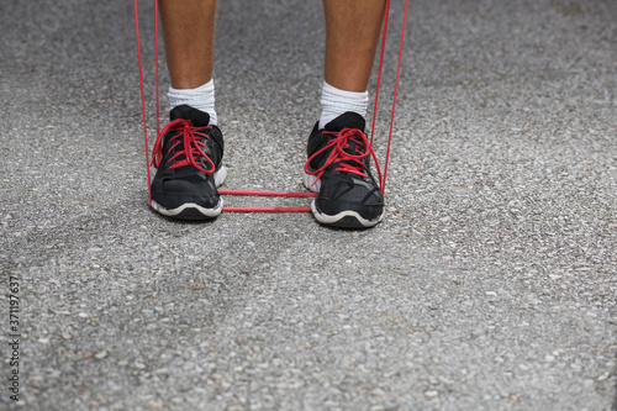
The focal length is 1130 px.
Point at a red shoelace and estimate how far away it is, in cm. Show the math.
Location: (343, 154)
Opposite edges: (306, 162), (372, 148)
Apparent size = √((372 − 306)² + (162 − 148)²) = 67 px
True size ≈ 9.9 cm
Distance from the camera = focal length × true size / apparent size = 1130 × 9.9 / 67 = 167.0 cm
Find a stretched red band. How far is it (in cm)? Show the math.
Location: (268, 193)
Opposite edges: (219, 191), (316, 195)
Apparent size = √((316 − 219)² + (195 − 191)²) = 97 px
True size ≈ 15.0 cm
Distance from the camera = focal length × true size / apparent size = 1130 × 15.0 / 97 = 174.7 cm
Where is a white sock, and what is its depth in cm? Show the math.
Location: (195, 99)
Opposite edges: (167, 93), (214, 103)
Apparent size = √((214 − 167)² + (103 − 93)²) = 48 px
True size ≈ 7.1 cm
Distance from the camera = focal length × true size / apparent size = 1130 × 7.1 / 48 = 167.1 cm
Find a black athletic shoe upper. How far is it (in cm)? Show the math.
Location: (344, 174)
Opposite edges: (335, 119), (353, 226)
Apparent size = √((353 − 335)² + (226 − 119)²) = 109 px
True size ≈ 16.0 cm
Distance from the camera = focal length × true size / apparent size = 1130 × 16.0 / 109 = 165.9 cm
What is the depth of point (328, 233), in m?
1.631
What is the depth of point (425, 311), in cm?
146.6
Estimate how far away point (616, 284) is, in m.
1.540
